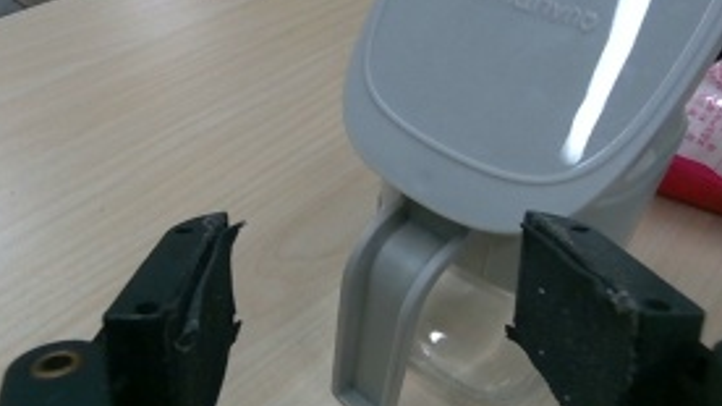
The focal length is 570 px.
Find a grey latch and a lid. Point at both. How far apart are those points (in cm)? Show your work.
Grey latch: at (385, 318), depth ≈ 14.6 cm
Lid: at (548, 43), depth ≈ 13.3 cm
Gap across the image ≈ 7.6 cm
Depth gap = 14.6 - 13.3 = 1.3 cm
Total distance = √(gap across the image² + depth gap²) = √(7.6² + 1.3²) = 7.7 cm
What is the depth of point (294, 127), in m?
0.33
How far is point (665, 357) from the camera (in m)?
0.07
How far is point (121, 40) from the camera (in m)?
0.41
